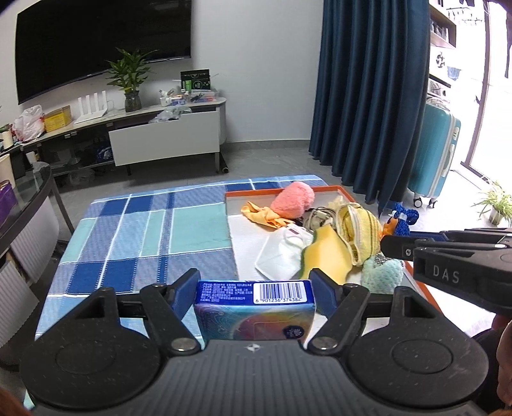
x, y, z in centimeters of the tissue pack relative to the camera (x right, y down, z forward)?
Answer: (-1.3, 4.9, 12.1)
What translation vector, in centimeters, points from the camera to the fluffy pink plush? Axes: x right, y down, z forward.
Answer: (6.7, -3.3, 39.6)
